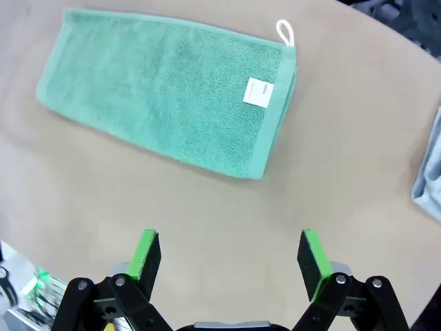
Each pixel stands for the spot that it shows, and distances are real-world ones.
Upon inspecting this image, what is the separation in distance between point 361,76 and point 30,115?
51.9cm

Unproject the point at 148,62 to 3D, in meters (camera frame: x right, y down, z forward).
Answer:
(-0.096, -0.143, 0.301)

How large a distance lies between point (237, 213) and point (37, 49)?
43.3 centimetres

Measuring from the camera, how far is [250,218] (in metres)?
0.33

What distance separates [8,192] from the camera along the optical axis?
0.37 meters

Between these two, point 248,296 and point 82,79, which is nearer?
point 82,79

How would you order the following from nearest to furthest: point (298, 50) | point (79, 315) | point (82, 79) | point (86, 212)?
point (79, 315) → point (298, 50) → point (82, 79) → point (86, 212)

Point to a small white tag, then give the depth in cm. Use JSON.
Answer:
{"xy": [258, 93], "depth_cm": 29.7}

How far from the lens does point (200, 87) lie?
303 mm

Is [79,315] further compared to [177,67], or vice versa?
[177,67]

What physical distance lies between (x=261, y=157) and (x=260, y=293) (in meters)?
0.21

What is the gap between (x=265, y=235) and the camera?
33.2 cm

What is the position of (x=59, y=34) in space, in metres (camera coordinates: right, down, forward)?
(-0.266, -0.222, 0.303)

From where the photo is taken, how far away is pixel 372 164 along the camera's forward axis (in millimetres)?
301

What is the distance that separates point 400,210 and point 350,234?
91mm

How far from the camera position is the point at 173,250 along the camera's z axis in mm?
350

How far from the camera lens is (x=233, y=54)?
0.956 ft

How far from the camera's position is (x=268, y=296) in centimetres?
35.1
